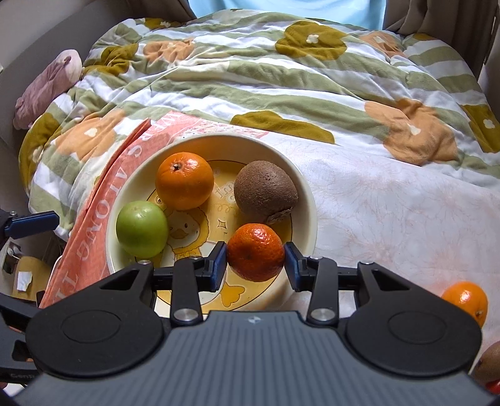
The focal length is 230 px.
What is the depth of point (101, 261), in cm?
21.6
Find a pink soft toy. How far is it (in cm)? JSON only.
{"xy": [70, 68], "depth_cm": 61.5}
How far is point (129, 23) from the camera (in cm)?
85.5
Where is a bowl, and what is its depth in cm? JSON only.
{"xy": [197, 229], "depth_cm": 21.9}
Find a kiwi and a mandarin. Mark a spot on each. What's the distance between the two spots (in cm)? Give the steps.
Kiwi: at (266, 196), depth: about 18.6 cm
Mandarin: at (184, 176), depth: about 20.0 cm
Gap in the image plane: about 7.3 cm
Depth gap = 20.0 - 18.6 = 1.4 cm
Total distance = sqrt(gap in the image plane^2 + depth gap^2) = sqrt(7.3^2 + 1.4^2) = 7.4 cm
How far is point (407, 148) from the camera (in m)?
0.450
